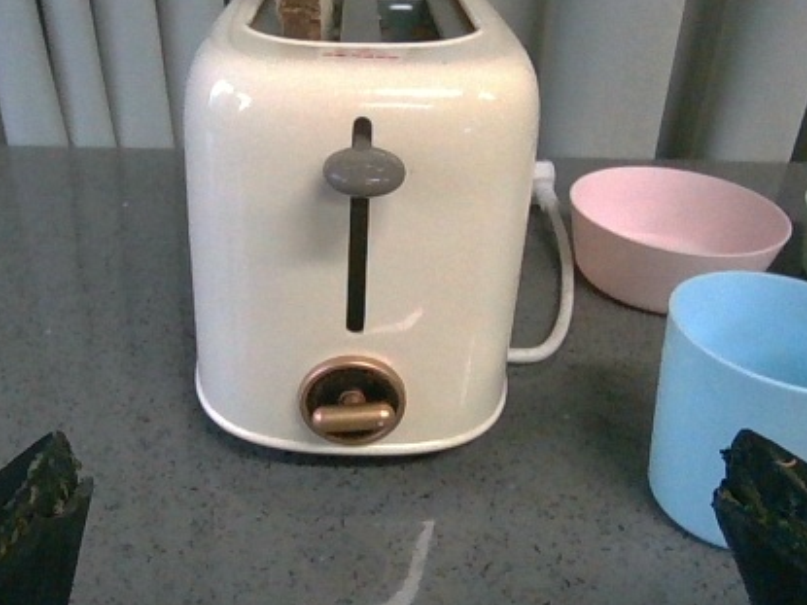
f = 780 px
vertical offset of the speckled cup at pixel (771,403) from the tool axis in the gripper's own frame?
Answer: Shift 8.2 centimeters down.
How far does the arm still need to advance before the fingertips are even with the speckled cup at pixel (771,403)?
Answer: Around 10.9 centimeters to go.
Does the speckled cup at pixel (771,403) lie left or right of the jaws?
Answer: Hmm, right.
